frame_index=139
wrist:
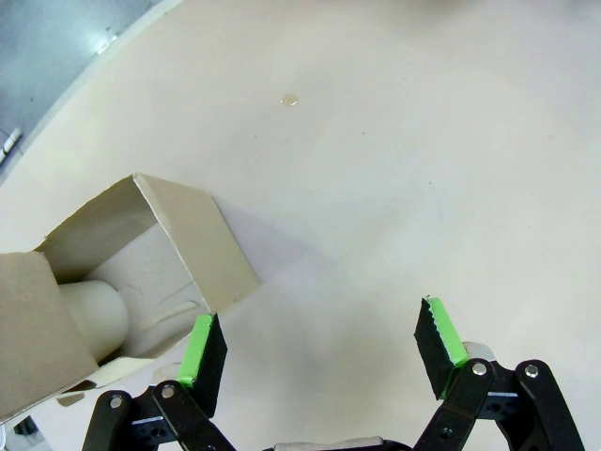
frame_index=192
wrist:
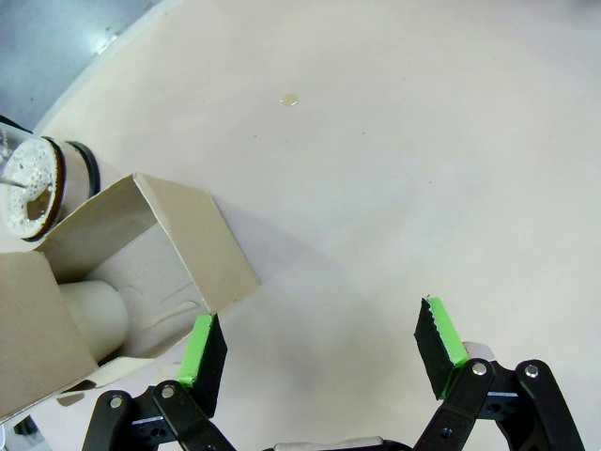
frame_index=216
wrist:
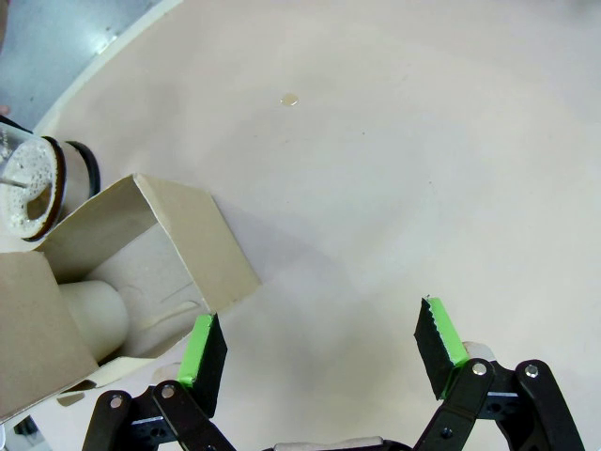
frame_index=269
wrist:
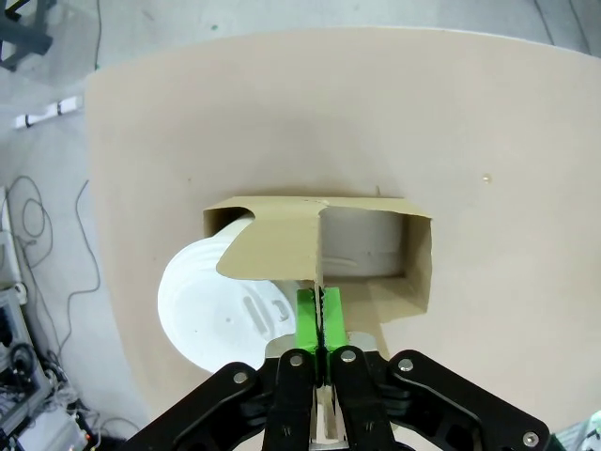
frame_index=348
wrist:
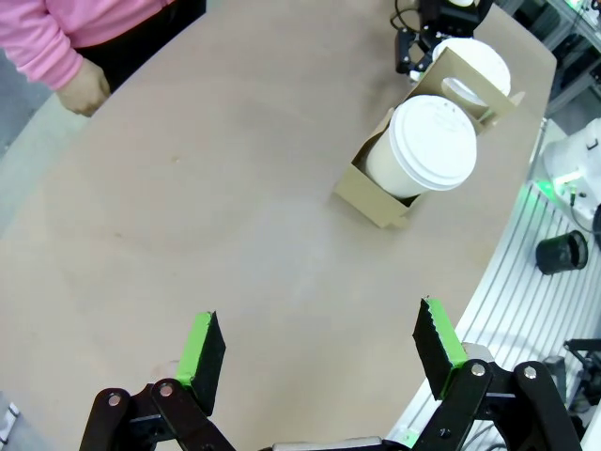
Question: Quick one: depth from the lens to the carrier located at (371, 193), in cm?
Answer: 37.4 centimeters.

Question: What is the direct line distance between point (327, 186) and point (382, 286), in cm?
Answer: 15.0 centimeters.

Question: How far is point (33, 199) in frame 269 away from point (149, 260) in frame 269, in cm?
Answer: 144.2 centimeters.

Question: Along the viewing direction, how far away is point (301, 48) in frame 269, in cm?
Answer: 31.7 centimeters.

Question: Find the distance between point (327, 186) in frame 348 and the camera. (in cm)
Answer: 45.1 centimeters.

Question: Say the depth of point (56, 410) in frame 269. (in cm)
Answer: 142.4 centimeters.

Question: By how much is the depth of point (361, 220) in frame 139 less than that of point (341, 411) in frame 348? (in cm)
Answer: 15.3 centimeters.

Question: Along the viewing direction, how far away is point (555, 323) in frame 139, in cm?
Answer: 20.8 centimeters.

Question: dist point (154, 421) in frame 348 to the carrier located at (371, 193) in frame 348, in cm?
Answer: 32.8 centimeters.

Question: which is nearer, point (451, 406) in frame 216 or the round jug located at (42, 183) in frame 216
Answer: Point (451, 406) in frame 216.

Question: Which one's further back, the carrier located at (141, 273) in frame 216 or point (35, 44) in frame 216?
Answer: Point (35, 44) in frame 216.

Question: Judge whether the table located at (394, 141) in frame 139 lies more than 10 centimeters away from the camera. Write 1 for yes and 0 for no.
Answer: 1

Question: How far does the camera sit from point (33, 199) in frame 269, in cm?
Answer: 127.4 centimeters.

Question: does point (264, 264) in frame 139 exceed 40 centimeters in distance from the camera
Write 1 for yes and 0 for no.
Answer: 0

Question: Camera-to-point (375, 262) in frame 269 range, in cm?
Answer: 35.3 centimeters.

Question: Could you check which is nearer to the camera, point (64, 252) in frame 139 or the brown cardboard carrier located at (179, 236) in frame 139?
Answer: The brown cardboard carrier located at (179, 236) in frame 139.

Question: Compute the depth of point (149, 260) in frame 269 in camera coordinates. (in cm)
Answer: 36.9 centimeters.

